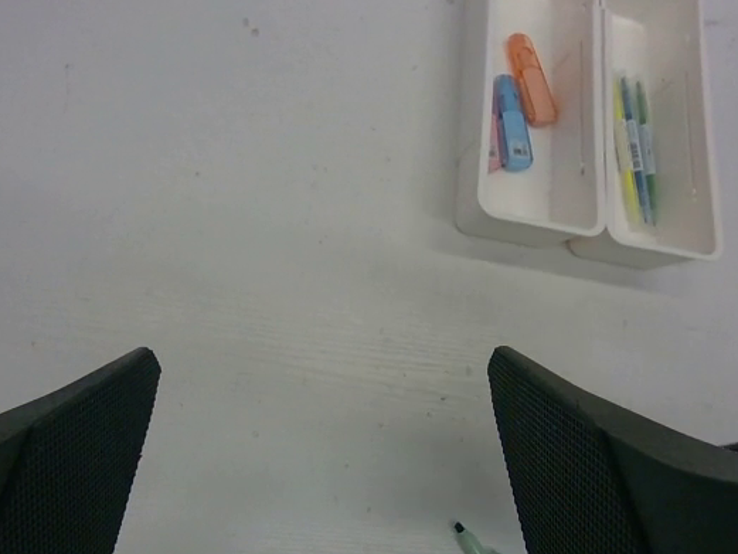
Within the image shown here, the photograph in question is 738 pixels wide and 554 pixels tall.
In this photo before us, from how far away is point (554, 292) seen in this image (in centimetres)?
44.4

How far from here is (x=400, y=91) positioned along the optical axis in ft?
1.51

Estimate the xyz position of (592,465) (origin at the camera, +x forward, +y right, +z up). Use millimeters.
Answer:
(90, 37, -31)

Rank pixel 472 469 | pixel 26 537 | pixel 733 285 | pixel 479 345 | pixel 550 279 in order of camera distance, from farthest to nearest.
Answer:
1. pixel 733 285
2. pixel 550 279
3. pixel 479 345
4. pixel 472 469
5. pixel 26 537

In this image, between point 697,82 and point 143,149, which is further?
point 697,82

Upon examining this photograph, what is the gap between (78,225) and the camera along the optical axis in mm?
369

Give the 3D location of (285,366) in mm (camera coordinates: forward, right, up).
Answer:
(377, -58, -62)

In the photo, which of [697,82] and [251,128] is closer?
[251,128]

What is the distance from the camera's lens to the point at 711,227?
1.389 ft

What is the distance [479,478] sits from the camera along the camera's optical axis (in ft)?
1.27

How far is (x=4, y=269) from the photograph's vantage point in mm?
350

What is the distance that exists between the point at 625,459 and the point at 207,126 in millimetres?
391

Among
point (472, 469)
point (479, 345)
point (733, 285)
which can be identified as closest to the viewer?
point (472, 469)

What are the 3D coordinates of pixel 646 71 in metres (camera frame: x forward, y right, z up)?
(0.523, 0.256, 0.189)

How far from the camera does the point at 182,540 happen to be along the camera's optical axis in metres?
0.33

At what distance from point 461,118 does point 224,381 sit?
11.01 inches

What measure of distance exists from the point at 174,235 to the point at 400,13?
274 mm

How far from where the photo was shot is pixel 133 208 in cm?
38.1

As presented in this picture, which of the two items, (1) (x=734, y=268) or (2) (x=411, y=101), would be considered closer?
(2) (x=411, y=101)

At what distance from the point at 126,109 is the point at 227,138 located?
75 millimetres

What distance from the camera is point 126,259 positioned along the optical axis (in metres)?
0.37

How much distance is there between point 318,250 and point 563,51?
279 millimetres
